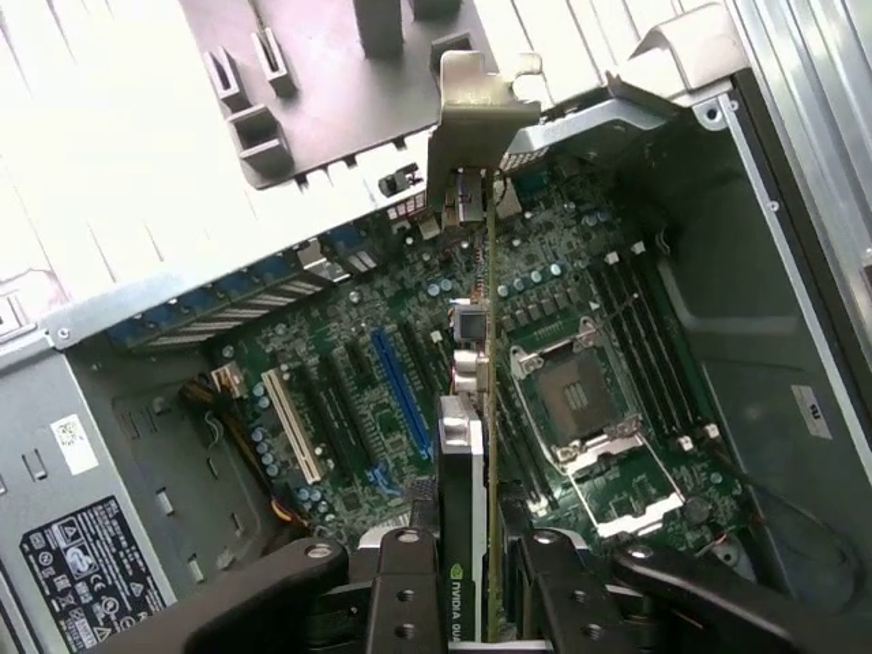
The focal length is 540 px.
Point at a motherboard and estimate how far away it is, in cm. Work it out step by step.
Location: (337, 378)
Edges: (266, 478), (680, 331)
Size in pixels = √((680 − 266)² + (478 − 331)²) = 439 px
Physical size ≈ 32.1 cm
Distance from the camera = focal length × physical size ÷ size in pixels = 540 × 32.1 ÷ 439 = 39.5 cm
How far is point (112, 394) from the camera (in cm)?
26.6
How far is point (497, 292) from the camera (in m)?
0.385
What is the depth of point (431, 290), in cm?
38.5
